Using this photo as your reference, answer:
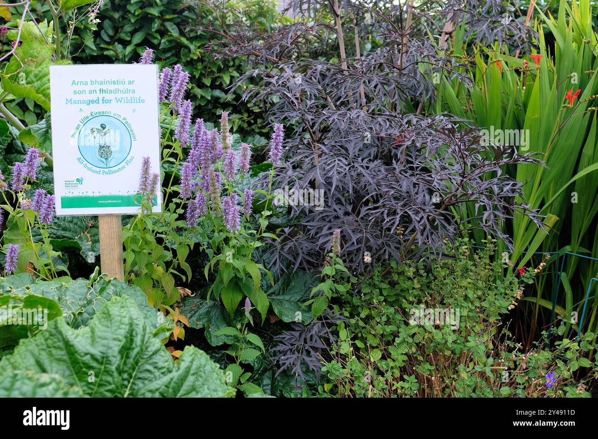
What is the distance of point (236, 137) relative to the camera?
359 cm

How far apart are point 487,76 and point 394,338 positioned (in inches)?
71.1

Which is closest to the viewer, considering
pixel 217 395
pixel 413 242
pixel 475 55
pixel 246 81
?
pixel 217 395

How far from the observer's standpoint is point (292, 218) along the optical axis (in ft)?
8.78

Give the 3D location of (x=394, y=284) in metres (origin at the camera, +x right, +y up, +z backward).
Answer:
(0.52, -0.35, -2.68)

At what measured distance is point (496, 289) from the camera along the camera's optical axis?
96.1 inches

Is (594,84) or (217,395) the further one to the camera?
(594,84)

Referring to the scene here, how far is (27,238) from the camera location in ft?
7.02

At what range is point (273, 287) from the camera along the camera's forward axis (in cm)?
259

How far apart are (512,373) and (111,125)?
2075 millimetres

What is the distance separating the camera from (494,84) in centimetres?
292

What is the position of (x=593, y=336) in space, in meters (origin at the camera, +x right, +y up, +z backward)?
(1.31, -0.52, -2.18)

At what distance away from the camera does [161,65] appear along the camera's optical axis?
4.16 meters

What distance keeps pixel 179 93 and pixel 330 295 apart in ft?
3.66

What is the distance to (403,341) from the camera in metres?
2.29

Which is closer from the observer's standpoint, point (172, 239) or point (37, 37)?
point (172, 239)

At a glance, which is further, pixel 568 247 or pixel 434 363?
pixel 568 247

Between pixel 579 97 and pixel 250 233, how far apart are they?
2.15m

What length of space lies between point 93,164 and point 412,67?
1.82 meters

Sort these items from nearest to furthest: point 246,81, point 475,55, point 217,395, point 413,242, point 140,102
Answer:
point 217,395 → point 140,102 → point 413,242 → point 475,55 → point 246,81

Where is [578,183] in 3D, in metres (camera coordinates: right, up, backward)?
(1.62, 0.21, -2.85)

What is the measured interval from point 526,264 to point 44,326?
274 cm

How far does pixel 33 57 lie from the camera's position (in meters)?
2.44
